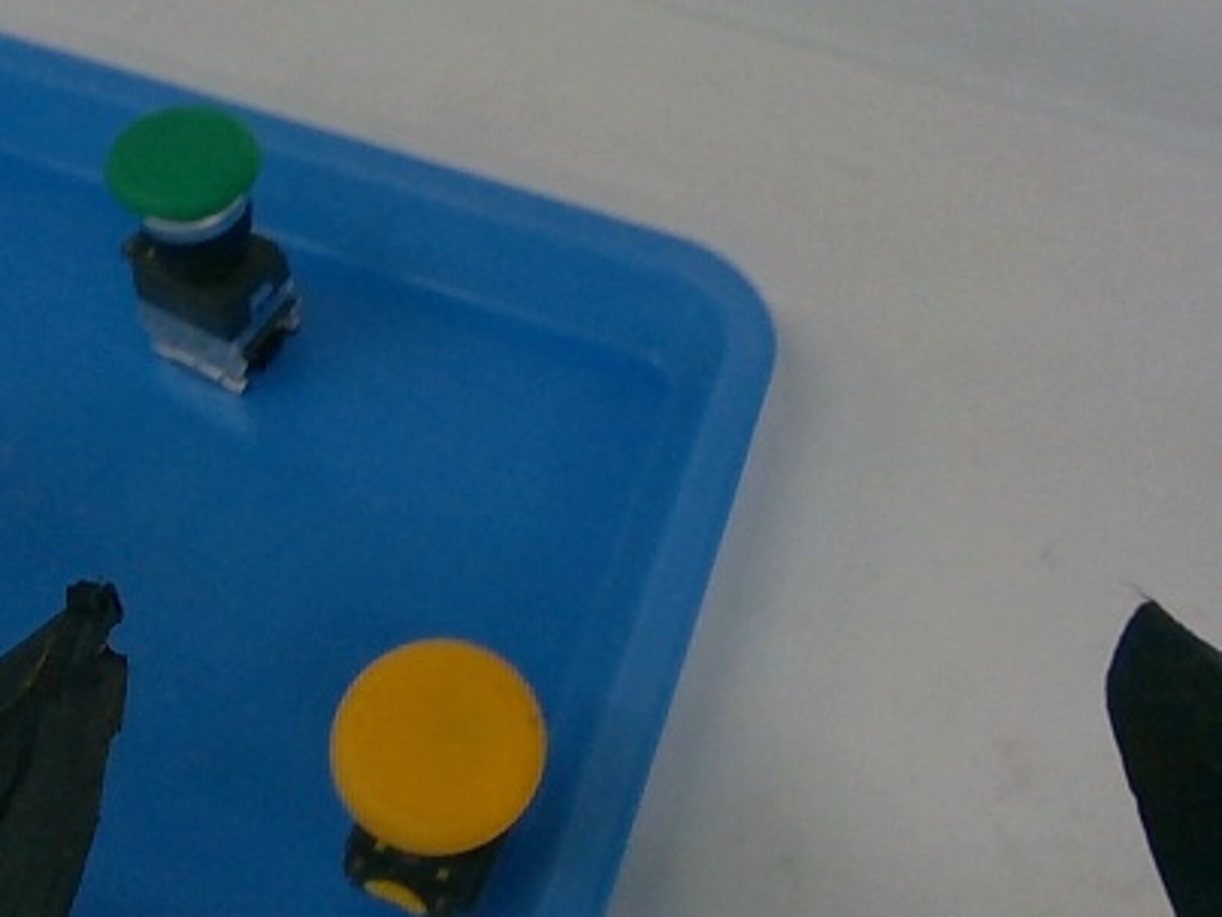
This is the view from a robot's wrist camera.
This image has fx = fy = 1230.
<question>distance from camera to the yellow button at pixel (x=440, y=724)? In centimetres, please.</question>
<answer>Approx. 22.3 cm.</answer>
<question>Would you say the yellow button at pixel (x=440, y=724) is wider than 6.7 cm?</question>
<answer>No.</answer>
